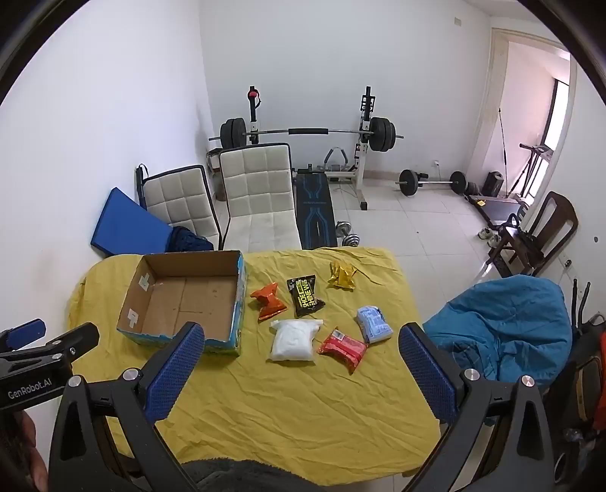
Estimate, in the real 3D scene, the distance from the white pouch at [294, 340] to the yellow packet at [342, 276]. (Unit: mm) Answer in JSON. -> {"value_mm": 239}
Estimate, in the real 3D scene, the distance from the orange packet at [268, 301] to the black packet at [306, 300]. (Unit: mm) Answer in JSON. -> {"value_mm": 104}
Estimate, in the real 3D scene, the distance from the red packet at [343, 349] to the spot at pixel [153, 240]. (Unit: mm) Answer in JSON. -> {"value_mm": 1036}
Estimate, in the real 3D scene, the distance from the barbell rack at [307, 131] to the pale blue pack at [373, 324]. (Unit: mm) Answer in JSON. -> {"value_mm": 1743}
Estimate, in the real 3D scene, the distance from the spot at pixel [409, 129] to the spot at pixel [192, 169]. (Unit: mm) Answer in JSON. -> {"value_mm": 2156}
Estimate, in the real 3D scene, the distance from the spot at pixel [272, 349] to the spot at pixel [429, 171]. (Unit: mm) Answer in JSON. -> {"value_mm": 2779}
